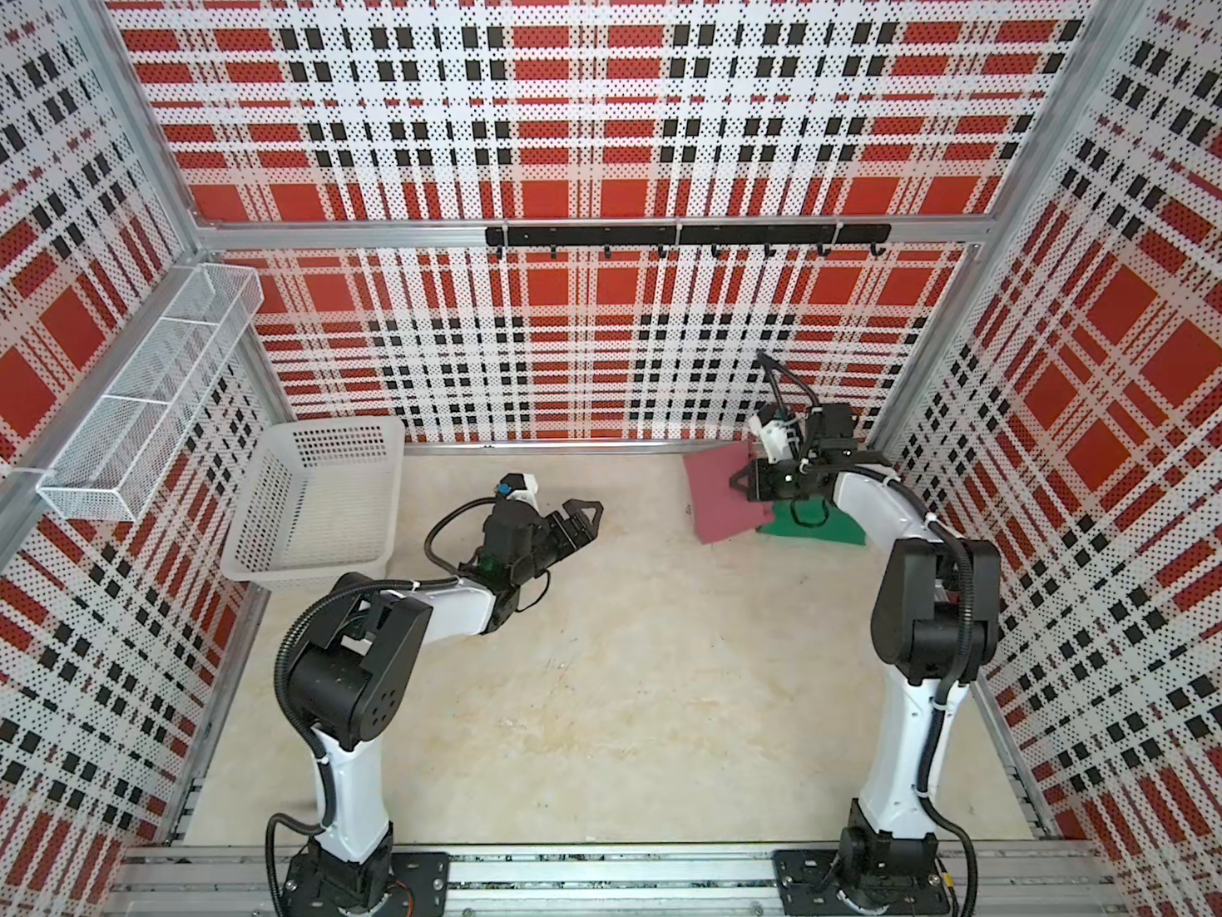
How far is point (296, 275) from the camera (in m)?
0.98
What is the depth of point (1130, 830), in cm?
72.5
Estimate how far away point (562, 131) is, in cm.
82.3
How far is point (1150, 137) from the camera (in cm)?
69.4
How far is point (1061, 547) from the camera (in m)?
0.82
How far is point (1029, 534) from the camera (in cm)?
87.5
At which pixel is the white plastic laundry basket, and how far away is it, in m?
(319, 498), 1.159 m
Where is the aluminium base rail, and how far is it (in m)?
(244, 884), 0.764 m
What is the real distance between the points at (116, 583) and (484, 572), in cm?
46.6
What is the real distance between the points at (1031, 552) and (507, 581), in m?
0.74
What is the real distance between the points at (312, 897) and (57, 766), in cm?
32.3
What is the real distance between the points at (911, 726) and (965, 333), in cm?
72.8
